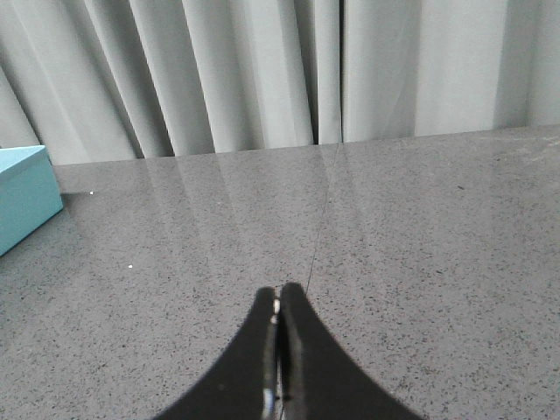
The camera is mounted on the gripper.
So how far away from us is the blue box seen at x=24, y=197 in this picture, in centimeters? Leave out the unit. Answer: 61.0
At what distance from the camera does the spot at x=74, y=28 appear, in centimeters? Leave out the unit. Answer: 75.4
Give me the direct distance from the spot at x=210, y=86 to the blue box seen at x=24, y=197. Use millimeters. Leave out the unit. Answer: 340
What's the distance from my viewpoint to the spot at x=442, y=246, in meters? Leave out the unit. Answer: 0.446
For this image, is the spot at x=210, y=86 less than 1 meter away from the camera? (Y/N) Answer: Y.
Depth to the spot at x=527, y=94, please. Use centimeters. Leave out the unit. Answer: 67.1
